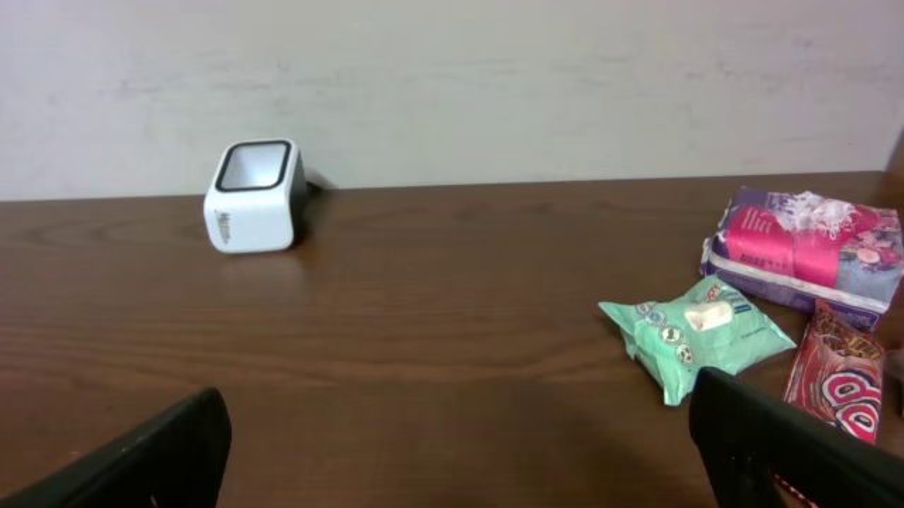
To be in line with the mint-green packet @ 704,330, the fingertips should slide 6.7 inches right.
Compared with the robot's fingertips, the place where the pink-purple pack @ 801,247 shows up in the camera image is higher.
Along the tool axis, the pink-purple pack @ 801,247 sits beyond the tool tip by 10.0 inches.
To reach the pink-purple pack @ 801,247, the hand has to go right.
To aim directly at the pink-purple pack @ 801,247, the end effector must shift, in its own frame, down.
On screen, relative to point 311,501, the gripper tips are higher.
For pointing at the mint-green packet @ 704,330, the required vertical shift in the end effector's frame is down.
